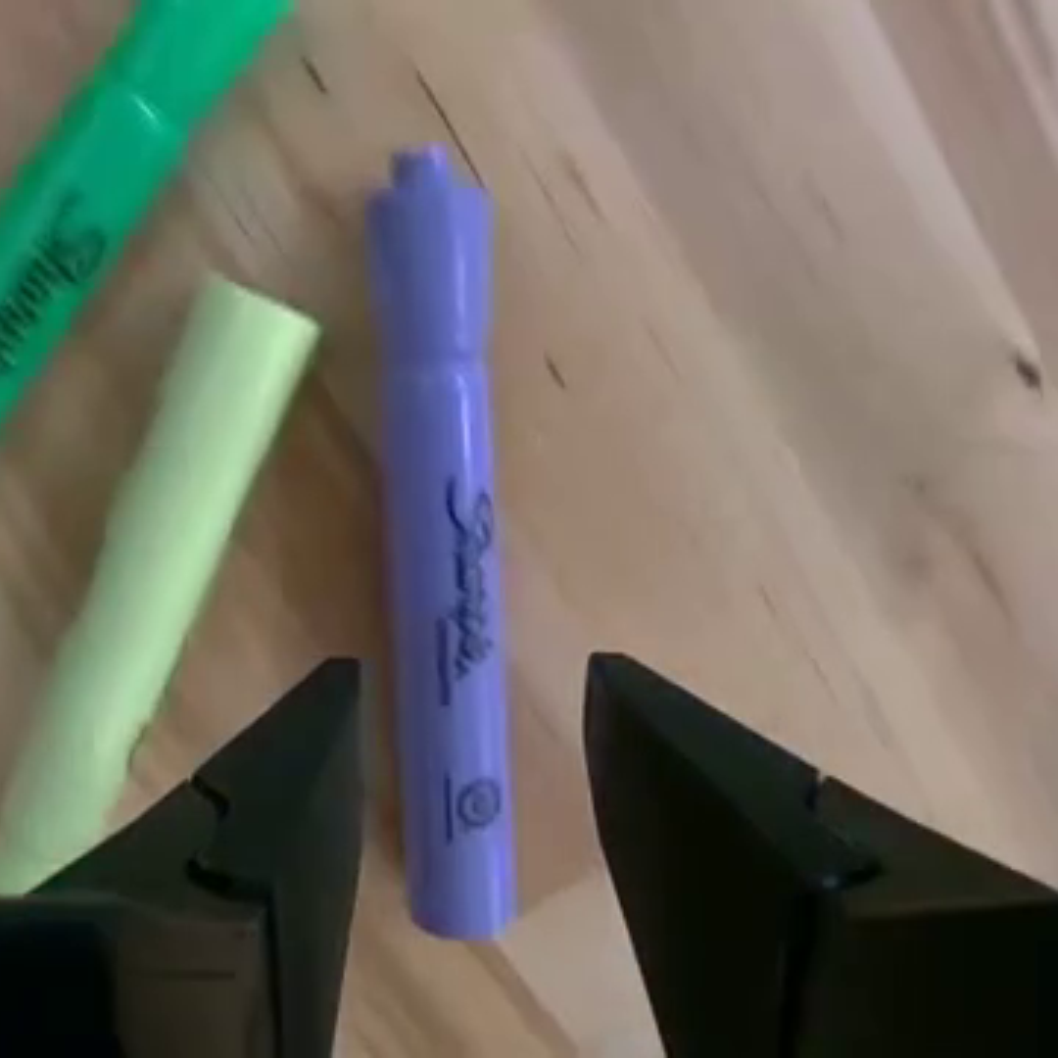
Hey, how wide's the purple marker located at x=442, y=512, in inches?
0.7 in

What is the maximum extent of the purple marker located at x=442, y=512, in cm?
12.5 cm

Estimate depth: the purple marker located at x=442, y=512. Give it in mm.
148 mm

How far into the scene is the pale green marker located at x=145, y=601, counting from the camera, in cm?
14.4 cm

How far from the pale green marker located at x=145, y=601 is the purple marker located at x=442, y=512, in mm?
47 mm

